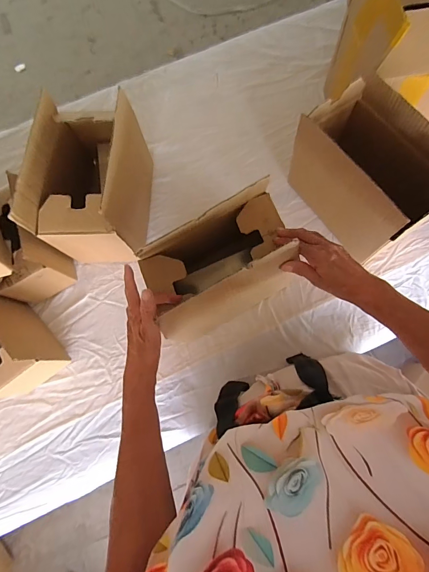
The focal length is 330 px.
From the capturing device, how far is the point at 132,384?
420mm

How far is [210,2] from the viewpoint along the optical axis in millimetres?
1827

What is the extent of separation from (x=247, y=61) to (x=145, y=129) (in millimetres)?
314

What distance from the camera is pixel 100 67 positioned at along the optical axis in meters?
1.72

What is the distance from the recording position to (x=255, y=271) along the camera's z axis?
1.499 ft

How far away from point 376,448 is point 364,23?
0.63m

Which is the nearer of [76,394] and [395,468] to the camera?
[395,468]

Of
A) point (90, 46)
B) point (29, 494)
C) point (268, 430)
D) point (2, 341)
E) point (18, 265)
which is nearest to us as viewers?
point (268, 430)

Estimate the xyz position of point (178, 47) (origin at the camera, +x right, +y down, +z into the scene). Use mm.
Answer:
(-190, -1300, 1721)

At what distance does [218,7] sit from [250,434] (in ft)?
7.62

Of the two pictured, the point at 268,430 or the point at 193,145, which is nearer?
the point at 268,430

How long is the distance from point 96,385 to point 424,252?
0.71 m

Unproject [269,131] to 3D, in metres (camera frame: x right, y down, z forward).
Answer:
(0.129, -0.361, 0.743)

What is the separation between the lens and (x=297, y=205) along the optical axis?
2.316 feet

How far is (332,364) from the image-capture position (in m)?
0.41

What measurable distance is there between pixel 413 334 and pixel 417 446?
0.19m

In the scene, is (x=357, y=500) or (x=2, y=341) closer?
(x=357, y=500)

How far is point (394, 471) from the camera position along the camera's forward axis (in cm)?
20.8

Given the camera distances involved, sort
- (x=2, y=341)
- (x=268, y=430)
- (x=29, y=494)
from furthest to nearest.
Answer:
(x=29, y=494)
(x=2, y=341)
(x=268, y=430)

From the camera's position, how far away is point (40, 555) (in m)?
1.24

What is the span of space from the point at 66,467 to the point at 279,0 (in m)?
2.44

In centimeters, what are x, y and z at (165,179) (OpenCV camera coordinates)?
(-10.7, -23.8, 72.8)

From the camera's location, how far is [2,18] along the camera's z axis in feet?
5.91
